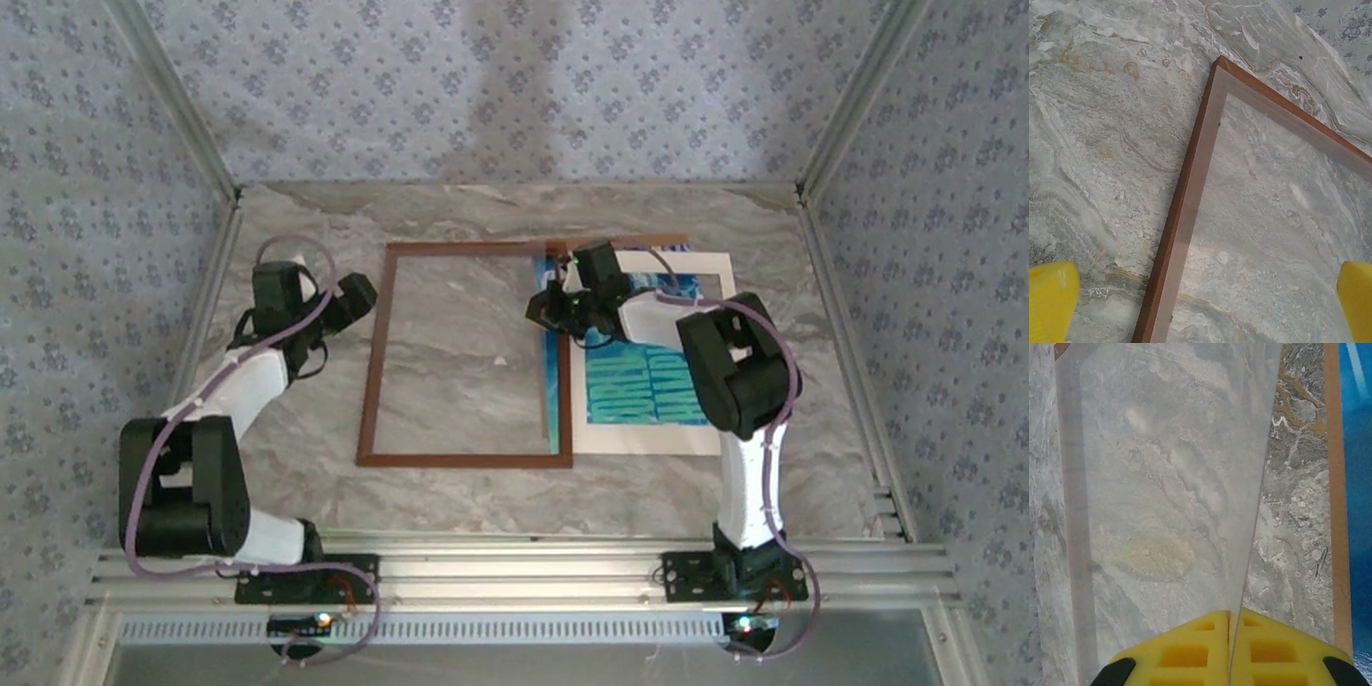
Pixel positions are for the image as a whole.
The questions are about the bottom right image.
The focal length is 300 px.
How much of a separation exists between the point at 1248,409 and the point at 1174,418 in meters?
0.059

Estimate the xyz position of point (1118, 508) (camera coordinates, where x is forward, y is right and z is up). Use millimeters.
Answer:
(245, -65, 5)

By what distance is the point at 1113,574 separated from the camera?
0.265 m

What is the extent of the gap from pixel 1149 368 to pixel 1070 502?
0.660ft

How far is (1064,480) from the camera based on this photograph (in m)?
0.347

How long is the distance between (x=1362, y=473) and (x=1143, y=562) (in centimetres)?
16.3

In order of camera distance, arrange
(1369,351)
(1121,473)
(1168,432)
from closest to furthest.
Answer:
(1369,351) < (1168,432) < (1121,473)

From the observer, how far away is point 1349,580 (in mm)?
96

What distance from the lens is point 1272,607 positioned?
0.125 metres

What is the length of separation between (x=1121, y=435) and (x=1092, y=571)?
15.0 centimetres

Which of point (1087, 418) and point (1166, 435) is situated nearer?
point (1166, 435)

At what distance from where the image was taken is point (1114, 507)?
0.821 ft

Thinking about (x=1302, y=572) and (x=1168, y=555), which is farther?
(x=1168, y=555)

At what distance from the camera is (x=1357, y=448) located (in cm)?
8.8

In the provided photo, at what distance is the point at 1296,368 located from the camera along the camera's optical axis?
4.11 inches

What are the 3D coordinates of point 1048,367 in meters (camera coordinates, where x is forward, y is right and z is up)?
(0.376, -0.183, 0.179)

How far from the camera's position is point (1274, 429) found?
11.5 centimetres

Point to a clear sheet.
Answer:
[1170,479]
